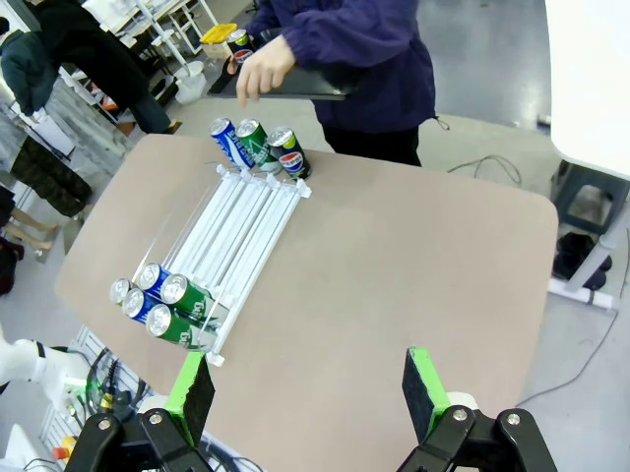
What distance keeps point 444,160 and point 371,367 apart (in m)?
1.445

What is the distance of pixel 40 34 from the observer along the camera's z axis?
135.0 centimetres

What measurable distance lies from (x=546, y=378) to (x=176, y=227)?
53.67 inches

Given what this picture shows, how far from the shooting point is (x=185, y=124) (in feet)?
8.447

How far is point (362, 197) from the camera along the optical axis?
2.176ft

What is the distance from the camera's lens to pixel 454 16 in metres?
2.280

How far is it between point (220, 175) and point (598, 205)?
160.9 centimetres

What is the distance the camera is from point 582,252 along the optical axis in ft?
3.923

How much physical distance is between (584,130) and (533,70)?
171.3cm

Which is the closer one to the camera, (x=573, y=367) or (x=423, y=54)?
(x=423, y=54)

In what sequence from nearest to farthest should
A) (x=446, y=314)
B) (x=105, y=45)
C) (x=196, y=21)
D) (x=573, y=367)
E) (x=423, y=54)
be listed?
(x=446, y=314) < (x=423, y=54) < (x=573, y=367) < (x=105, y=45) < (x=196, y=21)

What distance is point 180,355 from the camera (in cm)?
63.9

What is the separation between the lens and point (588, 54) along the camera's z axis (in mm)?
658

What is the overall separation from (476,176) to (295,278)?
132.5 centimetres

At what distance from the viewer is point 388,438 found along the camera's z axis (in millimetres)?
461

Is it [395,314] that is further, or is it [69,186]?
[69,186]

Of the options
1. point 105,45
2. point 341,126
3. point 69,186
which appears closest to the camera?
point 341,126

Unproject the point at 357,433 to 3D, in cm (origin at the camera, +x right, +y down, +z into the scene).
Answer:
(6.2, 27.8, 47.8)

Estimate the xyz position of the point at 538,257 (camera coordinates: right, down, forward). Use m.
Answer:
(0.361, 0.020, 0.503)

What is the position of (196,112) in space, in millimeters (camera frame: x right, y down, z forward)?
(-943, -1046, 2609)

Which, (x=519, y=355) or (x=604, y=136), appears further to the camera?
(x=604, y=136)

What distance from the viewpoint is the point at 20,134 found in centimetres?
179.0

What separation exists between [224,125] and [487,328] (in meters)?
0.618
